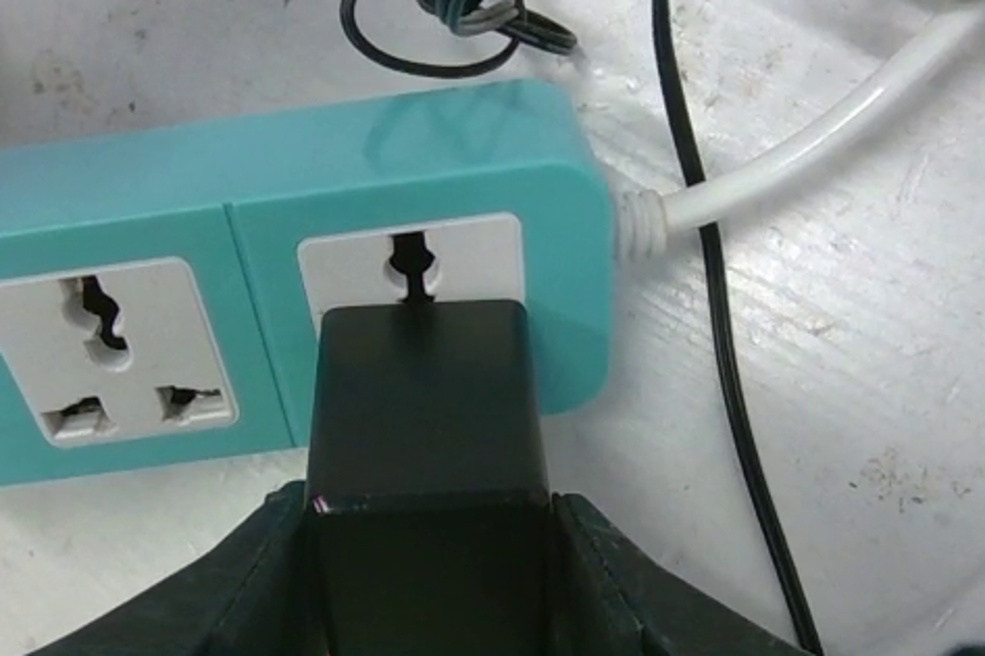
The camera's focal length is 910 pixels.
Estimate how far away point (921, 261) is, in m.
0.162
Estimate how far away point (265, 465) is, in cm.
20.2
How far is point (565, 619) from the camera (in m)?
0.112
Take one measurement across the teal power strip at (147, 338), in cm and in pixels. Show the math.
Actual span ≈ 5.4 cm
Endpoints: (121, 137), (164, 463)
Span in the image = √((164 − 121)² + (463 − 137)²) = 329 px
